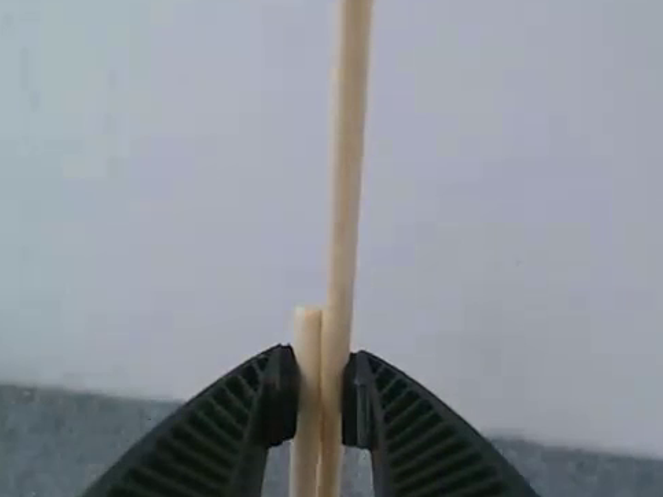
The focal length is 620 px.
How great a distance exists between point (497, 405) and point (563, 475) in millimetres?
59

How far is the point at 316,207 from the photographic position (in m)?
0.373

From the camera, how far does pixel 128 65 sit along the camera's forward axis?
13.51 inches

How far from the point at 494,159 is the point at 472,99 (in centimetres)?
3.7

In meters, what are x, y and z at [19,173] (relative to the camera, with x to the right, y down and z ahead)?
(-0.187, -0.045, 0.384)

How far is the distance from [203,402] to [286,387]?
0.058 ft

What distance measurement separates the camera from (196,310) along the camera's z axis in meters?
0.419

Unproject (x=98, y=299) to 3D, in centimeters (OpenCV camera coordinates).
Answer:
(-15.5, 3.4, 42.3)

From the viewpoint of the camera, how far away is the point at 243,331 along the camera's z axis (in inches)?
16.64

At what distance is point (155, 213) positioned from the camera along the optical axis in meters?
0.387

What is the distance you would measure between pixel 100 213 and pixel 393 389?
12.66 inches

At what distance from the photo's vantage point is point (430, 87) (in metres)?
0.328

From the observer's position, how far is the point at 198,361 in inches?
17.28

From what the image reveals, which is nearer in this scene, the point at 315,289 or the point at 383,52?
the point at 383,52

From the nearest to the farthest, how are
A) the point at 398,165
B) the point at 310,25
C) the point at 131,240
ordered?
the point at 310,25 → the point at 398,165 → the point at 131,240

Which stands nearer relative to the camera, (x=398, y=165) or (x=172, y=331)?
(x=398, y=165)

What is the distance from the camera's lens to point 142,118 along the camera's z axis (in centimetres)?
35.8

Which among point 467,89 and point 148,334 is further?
point 148,334

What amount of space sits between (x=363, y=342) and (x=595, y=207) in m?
0.170

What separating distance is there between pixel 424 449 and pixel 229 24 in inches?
11.04

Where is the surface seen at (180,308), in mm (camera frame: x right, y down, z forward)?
(-100, 40, 419)

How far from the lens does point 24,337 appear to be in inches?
17.42

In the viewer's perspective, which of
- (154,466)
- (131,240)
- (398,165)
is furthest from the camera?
(131,240)
